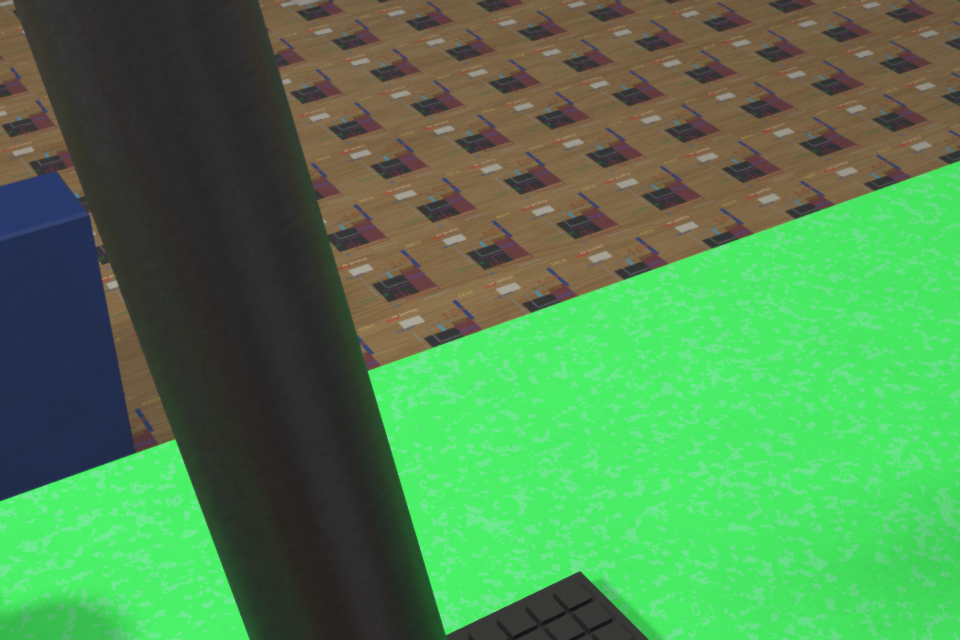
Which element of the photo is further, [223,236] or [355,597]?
[355,597]

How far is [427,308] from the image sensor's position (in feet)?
8.070

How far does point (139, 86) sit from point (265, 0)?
3185 millimetres

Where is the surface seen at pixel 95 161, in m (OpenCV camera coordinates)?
(-0.095, -0.039, 0.388)

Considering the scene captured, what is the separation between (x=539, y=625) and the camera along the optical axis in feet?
2.877

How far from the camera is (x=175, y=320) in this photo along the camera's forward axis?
0.406m

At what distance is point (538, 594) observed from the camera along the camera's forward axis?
0.897 metres

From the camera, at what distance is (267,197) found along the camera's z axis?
0.398 metres

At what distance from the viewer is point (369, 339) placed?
94.27 inches

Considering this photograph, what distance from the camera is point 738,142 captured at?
2880 mm

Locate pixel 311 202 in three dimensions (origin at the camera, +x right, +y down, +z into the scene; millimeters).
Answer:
(-45, -31, 416)

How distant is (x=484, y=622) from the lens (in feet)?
2.887

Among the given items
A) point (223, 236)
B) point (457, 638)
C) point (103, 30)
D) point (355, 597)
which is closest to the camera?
point (103, 30)

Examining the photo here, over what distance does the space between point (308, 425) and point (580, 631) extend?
18.82 inches

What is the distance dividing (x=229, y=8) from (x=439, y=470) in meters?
0.654

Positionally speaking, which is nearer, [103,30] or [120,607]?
[103,30]

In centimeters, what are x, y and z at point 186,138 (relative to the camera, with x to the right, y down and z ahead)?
(-7.1, -4.4, 38.2)

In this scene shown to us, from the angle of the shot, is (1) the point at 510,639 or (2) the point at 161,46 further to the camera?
(1) the point at 510,639

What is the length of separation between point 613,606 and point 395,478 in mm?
455

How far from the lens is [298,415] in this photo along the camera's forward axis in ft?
1.383

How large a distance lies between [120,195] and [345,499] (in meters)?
0.107

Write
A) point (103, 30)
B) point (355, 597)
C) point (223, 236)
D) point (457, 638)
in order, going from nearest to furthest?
point (103, 30), point (223, 236), point (355, 597), point (457, 638)

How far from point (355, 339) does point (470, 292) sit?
2056mm
